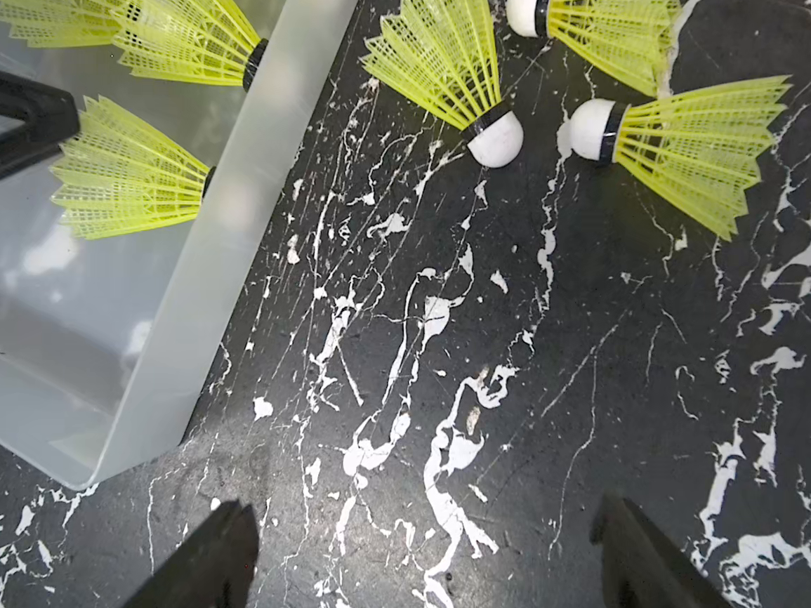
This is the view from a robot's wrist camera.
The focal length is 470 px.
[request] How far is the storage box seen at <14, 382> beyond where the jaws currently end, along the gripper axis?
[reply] It's 0.131 metres.
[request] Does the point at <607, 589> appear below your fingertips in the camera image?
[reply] Yes.
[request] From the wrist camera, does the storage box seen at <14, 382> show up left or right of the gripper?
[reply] Left, judging by the image.
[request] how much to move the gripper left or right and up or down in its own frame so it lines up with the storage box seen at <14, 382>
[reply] Move the gripper 0.221 metres left and 0.080 metres down.
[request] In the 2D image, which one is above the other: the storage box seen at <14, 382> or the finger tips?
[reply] In the 2D image, the storage box seen at <14, 382> is above the finger tips.
